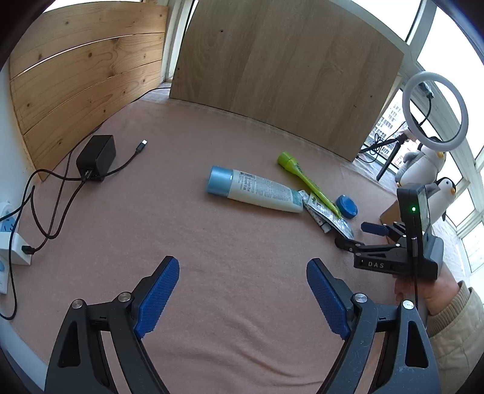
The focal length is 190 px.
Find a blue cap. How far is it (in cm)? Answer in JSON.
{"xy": [219, 184], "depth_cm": 23.4}
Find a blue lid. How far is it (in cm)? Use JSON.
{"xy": [348, 208], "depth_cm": 30.8}
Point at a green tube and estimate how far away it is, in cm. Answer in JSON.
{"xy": [286, 160], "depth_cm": 31.8}
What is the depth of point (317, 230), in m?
0.268
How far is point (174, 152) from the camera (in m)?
0.280
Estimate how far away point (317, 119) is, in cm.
41.3
